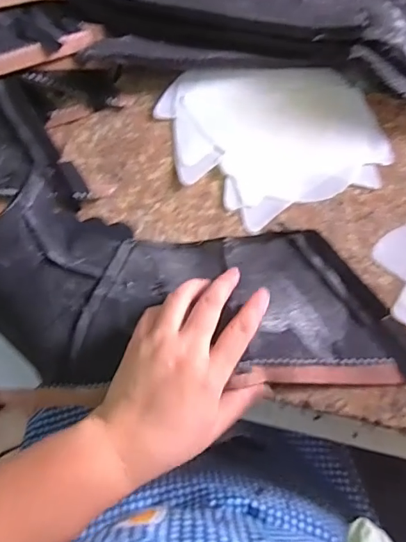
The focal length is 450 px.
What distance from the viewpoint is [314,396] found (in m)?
0.360

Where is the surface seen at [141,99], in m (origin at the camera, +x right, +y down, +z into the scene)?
(-0.059, -0.166, 0.423)

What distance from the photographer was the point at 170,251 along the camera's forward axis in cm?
38.0

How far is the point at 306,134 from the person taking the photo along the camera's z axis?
0.417m

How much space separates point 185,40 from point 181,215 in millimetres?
180

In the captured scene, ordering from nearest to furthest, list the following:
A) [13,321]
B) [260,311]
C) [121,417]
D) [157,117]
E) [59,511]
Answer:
[59,511]
[121,417]
[260,311]
[13,321]
[157,117]

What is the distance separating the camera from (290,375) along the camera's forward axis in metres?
0.352

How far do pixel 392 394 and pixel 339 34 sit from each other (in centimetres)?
30.9

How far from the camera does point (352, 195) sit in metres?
0.399

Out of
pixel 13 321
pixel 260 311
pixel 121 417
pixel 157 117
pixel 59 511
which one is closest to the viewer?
pixel 59 511

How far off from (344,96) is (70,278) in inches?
11.98

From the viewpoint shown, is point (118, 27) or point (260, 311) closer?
point (260, 311)

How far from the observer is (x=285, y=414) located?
0.387 metres

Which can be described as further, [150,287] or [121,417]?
[150,287]

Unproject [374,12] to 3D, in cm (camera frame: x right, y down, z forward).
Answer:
(15.5, -23.2, 38.6)

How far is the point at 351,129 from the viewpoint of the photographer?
0.415 m

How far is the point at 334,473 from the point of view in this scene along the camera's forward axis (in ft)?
1.512

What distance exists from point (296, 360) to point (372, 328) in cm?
6.9

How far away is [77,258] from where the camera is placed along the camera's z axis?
0.357 meters

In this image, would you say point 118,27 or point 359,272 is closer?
point 359,272

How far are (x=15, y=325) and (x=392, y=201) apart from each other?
1.107 ft

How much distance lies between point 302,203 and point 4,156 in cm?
27.0

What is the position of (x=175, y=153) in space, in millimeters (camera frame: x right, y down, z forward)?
(-26, -109, 409)
